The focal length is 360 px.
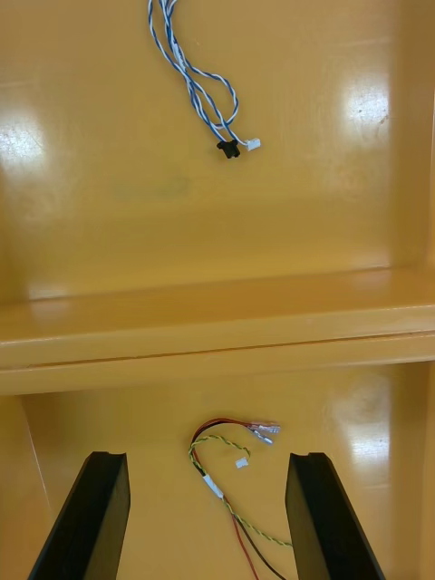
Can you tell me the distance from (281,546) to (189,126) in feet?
1.093

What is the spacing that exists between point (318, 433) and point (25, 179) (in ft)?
0.891

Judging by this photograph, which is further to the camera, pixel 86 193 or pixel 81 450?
pixel 81 450

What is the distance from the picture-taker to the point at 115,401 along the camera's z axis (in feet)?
0.871

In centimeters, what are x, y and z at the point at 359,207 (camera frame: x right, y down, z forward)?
(9.5, -5.2, 22.6)

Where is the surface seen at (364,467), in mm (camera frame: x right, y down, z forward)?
(121, 139, 277)

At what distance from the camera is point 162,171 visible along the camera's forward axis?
22.2 cm

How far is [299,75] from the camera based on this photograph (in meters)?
0.207

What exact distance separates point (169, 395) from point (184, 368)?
0.283 feet

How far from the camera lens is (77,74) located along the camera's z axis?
0.209 metres

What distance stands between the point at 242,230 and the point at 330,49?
11.5cm

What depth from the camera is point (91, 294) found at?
24.4cm

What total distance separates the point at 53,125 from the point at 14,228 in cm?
7.1

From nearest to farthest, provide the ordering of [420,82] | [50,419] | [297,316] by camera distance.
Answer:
[297,316]
[420,82]
[50,419]

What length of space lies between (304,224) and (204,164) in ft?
0.242

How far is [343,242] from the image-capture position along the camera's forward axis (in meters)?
0.232

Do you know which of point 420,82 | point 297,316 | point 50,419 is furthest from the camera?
point 50,419

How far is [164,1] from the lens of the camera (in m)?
0.196

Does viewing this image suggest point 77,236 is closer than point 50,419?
Yes

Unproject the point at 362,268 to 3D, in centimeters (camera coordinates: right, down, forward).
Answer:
(10.0, -1.4, 23.5)

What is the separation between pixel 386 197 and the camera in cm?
22.4

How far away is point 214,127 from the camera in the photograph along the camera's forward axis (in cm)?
21.3

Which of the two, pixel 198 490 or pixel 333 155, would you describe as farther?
pixel 198 490
